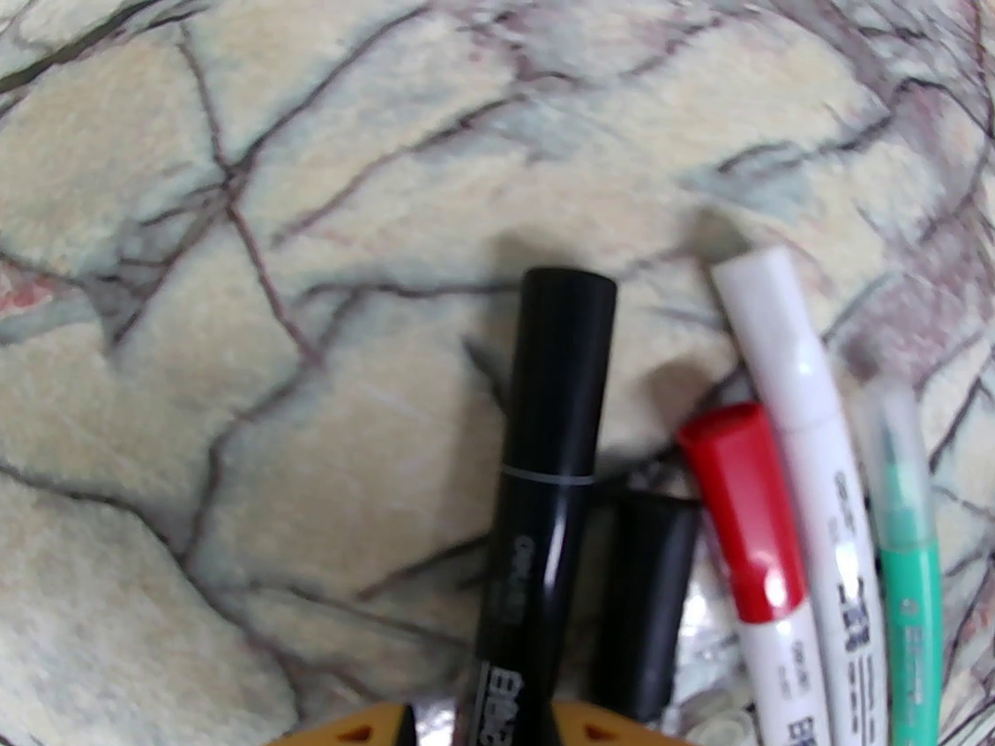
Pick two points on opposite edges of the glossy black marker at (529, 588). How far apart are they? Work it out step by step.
Actual size ~ 1.4 cm
Edge pixels: (486, 583), (570, 594)
Apparent size = sqrt((570 - 486)**2 + (594 - 583)**2) = 85 px
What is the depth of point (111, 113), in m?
0.085
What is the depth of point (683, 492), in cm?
10.2
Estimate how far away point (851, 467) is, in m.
0.091
